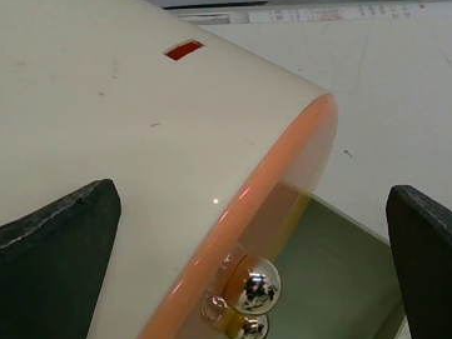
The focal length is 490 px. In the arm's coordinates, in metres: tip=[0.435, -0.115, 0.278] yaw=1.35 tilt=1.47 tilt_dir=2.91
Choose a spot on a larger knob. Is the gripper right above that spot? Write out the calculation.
Larger knob: at (251, 292)
Going straight down, the gripper lands at: (248, 206)
Gap right in the image ≈ 0.006 m
Gap up in the image ≈ -0.016 m
Image right, in the arm's axes = (cos(yaw), sin(yaw)) = (cos(1.35), sin(1.35)) = (0.219, 0.976)
Image up, in the arm's axes = (-sin(yaw), cos(yaw)) = (-0.976, 0.219)
Move = gap right * image right + gap up * image up = 0.006 * (0.219, 0.976) + (-0.016) * (-0.976, 0.219) = (0.017, 0.002) m
New position = tip + move = (0.435, -0.115) + (0.017, 0.002) = (0.452, -0.113) m
Distance to move = sqrt(0.017^2 + 0.002^2) = 0.017 m
Lined up (within 0.02 m)? 0.017 < 0.02, so yes
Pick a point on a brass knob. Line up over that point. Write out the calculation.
Brass knob: at (246, 332)
Going straight down, the gripper lands at: (248, 206)
Gap right in the image ≈ 0.010 m
Gap up in the image ≈ -0.014 m
Image right, in the arm's axes = (cos(yaw), sin(yaw)) = (cos(1.35), sin(1.35)) = (0.219, 0.976)
Image up, in the arm's axes = (-sin(yaw), cos(yaw)) = (-0.976, 0.219)
Move = gap right * image right + gap up * image up = 0.010 * (0.219, 0.976) + (-0.014) * (-0.976, 0.219) = (0.016, 0.007) m
New position = tip + move = (0.435, -0.115) + (0.016, 0.007) = (0.451, -0.108) m
Distance to move = sqrt(0.016^2 + 0.007^2) = 0.017 m
Lined up to begin with (within 0.02 m)? 0.017 < 0.02, so yes
